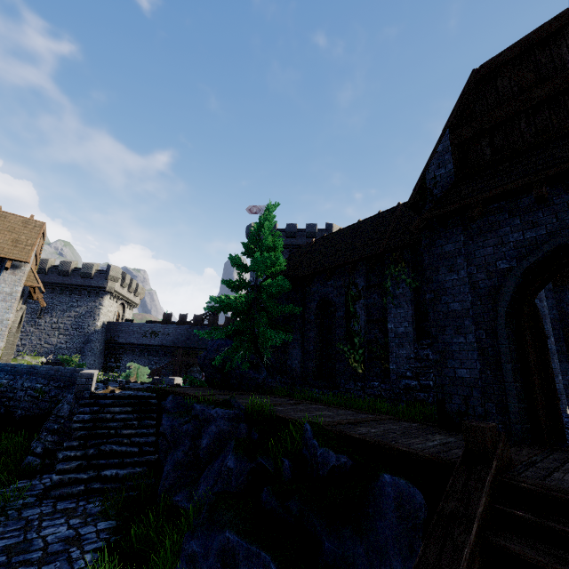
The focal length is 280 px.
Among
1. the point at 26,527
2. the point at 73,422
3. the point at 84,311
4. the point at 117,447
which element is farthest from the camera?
the point at 84,311

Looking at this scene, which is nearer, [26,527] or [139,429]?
[26,527]

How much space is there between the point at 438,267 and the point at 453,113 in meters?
4.34

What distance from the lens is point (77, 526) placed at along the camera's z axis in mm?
5441

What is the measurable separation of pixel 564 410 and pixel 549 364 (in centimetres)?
779

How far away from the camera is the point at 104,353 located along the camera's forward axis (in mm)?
35219

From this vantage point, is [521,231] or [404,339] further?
[404,339]

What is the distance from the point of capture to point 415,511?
133 inches

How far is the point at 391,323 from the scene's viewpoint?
429 inches

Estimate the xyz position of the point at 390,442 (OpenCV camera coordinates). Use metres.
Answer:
(1.79, 2.66, 4.80)

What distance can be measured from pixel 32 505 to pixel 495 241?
38.1 ft

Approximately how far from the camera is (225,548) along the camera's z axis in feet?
11.2

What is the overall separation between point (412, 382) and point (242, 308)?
26.1ft

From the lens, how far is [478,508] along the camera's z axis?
2.95 meters

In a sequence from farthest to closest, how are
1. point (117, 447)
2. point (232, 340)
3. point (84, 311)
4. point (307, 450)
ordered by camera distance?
point (84, 311), point (232, 340), point (117, 447), point (307, 450)

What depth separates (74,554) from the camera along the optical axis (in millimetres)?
4680

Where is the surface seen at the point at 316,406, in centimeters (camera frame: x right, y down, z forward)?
(101, 381, 886)

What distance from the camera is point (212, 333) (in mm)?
12555

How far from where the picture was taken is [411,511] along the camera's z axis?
11.1 feet

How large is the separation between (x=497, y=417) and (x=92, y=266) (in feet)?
133

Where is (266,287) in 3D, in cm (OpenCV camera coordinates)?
(-90, 15, 1402)

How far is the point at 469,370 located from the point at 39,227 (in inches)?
907

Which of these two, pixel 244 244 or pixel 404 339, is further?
pixel 244 244
